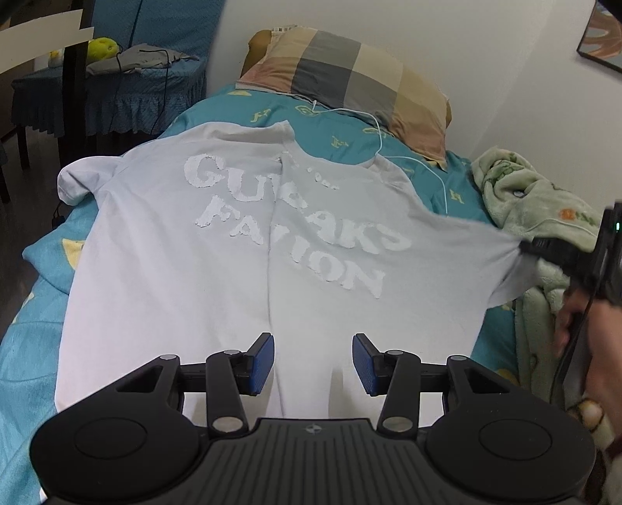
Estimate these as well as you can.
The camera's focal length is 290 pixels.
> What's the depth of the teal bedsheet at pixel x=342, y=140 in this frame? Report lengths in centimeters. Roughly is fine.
Looks like 62 cm.
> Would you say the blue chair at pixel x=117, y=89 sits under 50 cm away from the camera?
no
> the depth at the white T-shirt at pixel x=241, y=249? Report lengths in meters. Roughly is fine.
Looks like 0.28 m.
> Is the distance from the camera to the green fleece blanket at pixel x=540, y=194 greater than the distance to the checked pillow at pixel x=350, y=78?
no
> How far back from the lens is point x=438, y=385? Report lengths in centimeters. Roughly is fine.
9 cm.
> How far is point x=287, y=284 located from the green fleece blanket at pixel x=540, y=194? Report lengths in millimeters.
It's about 621 mm.
